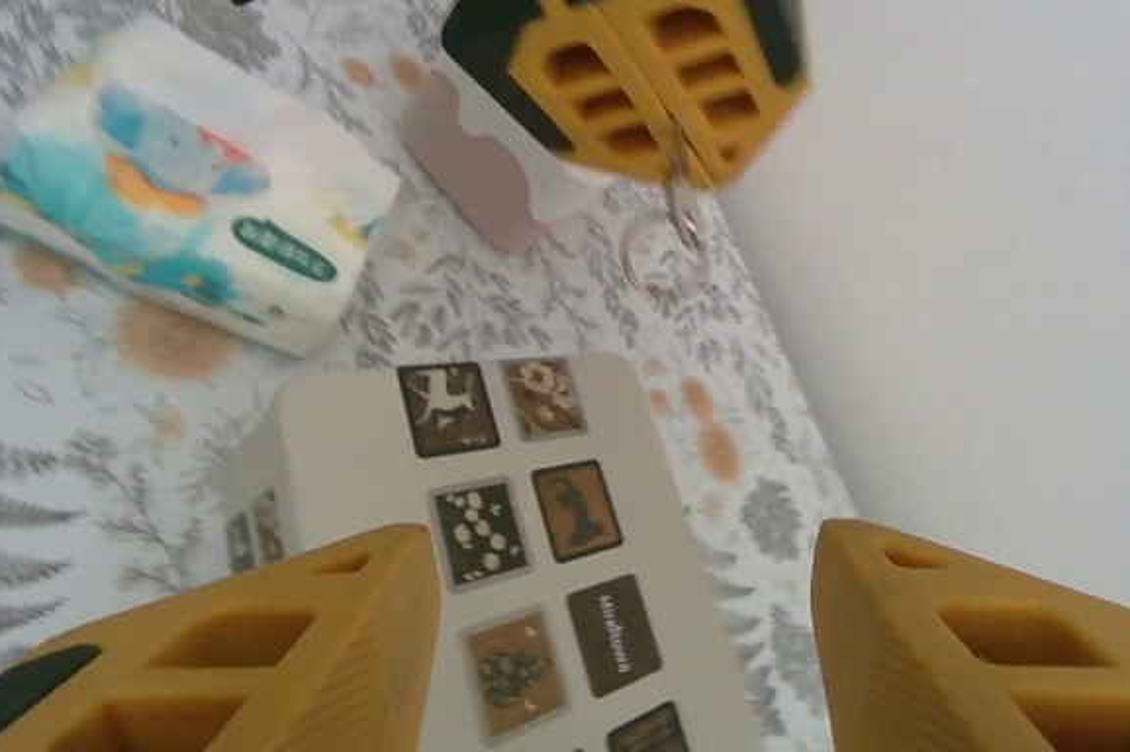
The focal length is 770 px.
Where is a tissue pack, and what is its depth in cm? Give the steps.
Pixel: (169, 214)
Edge pixels: (137, 292), (247, 73)
Span in pixels = √((247 − 137)² + (292 − 73)²) = 245 px
Real span ≈ 10.8 cm
Depth = focal length × real span ÷ span in pixels = 770 × 10.8 ÷ 245 = 33.9 cm
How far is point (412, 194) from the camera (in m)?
0.467
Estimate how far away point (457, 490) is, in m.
0.297
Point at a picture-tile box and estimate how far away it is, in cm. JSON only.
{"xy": [504, 539], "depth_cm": 30.0}
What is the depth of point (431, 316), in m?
0.434
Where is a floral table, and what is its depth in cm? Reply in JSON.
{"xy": [73, 439], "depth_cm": 29.7}
